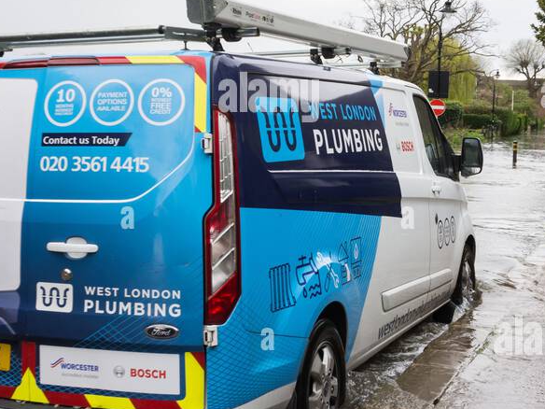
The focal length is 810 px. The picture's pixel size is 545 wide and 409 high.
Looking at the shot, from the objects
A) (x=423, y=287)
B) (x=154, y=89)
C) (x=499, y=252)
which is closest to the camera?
(x=154, y=89)

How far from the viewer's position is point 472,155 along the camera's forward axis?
7325mm

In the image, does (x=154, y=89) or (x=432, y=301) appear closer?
(x=154, y=89)

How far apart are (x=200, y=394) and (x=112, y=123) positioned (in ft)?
4.16

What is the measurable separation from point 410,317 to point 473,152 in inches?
78.2

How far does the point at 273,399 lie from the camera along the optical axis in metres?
3.95

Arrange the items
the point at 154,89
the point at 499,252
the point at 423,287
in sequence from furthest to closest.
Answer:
the point at 499,252
the point at 423,287
the point at 154,89

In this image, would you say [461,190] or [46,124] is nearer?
[46,124]

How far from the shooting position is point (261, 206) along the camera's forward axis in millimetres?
3829

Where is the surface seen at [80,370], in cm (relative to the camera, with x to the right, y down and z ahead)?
(-86, 74, 369)

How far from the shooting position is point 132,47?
3876 millimetres

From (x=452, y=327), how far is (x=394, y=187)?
2246 millimetres

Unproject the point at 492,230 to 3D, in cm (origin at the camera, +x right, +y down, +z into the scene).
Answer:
(378, 43, 1399)

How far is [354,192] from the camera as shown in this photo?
4816 mm

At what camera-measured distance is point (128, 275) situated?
3589mm

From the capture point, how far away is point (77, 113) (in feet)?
12.2

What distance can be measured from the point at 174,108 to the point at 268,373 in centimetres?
132

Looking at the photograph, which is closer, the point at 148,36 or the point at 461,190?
the point at 148,36

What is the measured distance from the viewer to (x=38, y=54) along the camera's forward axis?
12.9 feet

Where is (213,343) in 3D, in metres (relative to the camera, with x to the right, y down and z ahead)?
(-0.26, 0.60, 3.57)

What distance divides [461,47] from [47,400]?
198 feet

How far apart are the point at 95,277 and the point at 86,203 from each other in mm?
336

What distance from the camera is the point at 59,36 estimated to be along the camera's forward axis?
13.5ft
